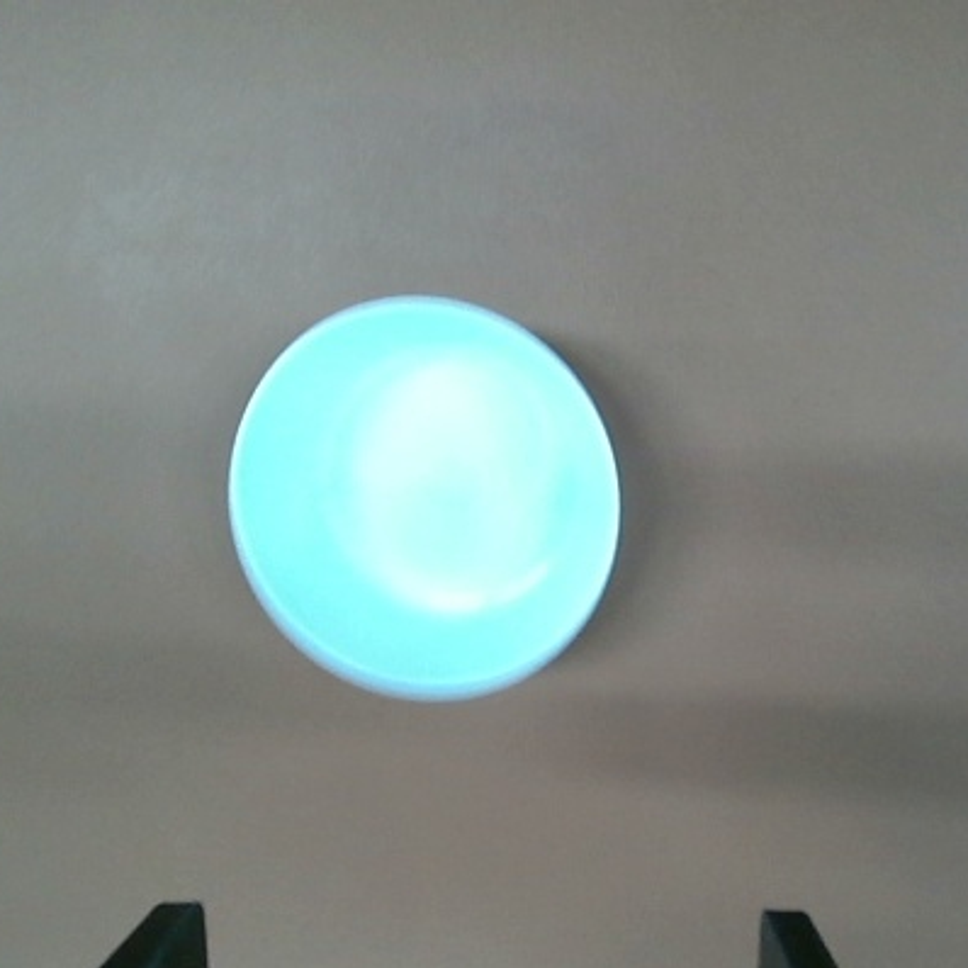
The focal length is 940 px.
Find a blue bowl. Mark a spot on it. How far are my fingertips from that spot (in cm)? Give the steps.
Where the fingertips would meet: at (491, 930), depth: about 16.4 cm
Blue bowl: at (426, 473), depth: about 32.0 cm
Ahead = object depth - fingertip depth = 32.0 - 16.4 = 15.6 cm
Right of the fingertips: about -3.2 cm
Down from the fingertips: about -9.9 cm
Straight-line distance = sqrt(ahead^2 + right^2 + down^2) = sqrt(15.6^2 + (-3.2)^2 + (-9.9)^2) = 18.8 cm
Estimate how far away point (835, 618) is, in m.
0.324
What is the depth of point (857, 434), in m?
0.308
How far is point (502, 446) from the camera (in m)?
0.314
